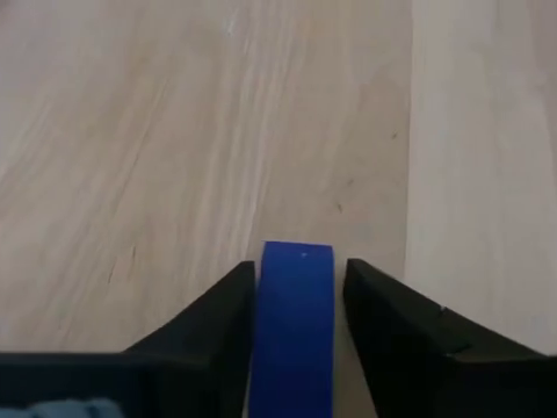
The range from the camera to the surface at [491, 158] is 10 centimeters.
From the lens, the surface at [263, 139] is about 10 centimeters away.
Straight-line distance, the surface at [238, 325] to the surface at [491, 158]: 8 centimeters.
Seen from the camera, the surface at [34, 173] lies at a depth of 10 centimeters.
